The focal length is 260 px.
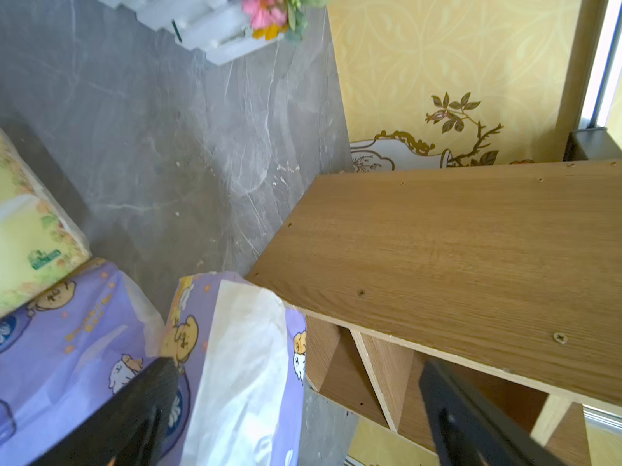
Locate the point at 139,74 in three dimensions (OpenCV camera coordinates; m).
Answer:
(-0.162, -0.140, 0.231)

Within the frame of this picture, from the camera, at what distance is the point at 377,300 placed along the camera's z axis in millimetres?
275

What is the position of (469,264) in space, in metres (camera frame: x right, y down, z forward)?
(0.155, 0.029, 0.270)

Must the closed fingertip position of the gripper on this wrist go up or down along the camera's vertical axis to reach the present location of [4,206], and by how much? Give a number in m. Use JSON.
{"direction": "up", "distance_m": 0.062}

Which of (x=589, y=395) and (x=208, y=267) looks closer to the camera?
(x=589, y=395)

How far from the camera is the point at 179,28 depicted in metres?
0.242

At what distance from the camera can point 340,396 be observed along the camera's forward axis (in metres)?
0.522

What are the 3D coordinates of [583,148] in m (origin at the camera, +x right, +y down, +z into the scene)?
(0.377, -0.111, 0.385)

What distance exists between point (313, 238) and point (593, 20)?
0.489m

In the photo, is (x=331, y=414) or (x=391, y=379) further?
(x=331, y=414)

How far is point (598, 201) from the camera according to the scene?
273 millimetres

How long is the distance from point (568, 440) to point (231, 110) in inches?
22.72

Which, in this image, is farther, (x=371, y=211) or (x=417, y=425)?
(x=417, y=425)

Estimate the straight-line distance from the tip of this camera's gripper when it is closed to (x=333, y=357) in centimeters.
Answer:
52.8

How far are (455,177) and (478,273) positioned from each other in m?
0.155

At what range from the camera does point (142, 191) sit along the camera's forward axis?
0.241m

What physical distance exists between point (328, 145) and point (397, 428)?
49.2 centimetres

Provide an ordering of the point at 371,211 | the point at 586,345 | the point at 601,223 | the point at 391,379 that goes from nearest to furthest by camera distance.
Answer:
the point at 586,345
the point at 601,223
the point at 371,211
the point at 391,379

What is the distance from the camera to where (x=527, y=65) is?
1.449 ft

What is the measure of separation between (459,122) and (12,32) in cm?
61.9

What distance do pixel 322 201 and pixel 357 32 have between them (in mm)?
341

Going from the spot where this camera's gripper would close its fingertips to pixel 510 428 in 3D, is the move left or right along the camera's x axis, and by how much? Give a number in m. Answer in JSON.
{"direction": "right", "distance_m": 0.056}

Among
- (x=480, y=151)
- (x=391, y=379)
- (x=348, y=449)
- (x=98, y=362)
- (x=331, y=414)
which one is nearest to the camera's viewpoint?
(x=98, y=362)

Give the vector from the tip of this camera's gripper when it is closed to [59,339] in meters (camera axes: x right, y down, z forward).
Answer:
(-0.156, 0.017, 0.063)

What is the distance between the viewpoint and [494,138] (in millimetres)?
517

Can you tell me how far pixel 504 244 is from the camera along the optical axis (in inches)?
10.76

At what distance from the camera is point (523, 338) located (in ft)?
0.701
